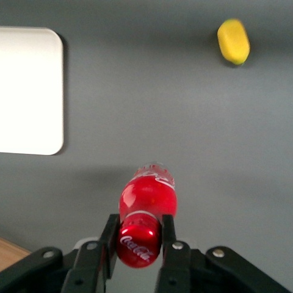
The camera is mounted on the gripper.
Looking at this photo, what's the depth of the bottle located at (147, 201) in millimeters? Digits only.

169

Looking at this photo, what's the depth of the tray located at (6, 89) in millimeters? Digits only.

518

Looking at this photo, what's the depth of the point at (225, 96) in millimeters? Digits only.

494

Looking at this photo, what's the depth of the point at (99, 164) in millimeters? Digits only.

529

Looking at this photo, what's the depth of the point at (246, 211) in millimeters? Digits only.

525

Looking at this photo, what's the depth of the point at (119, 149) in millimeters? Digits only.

522

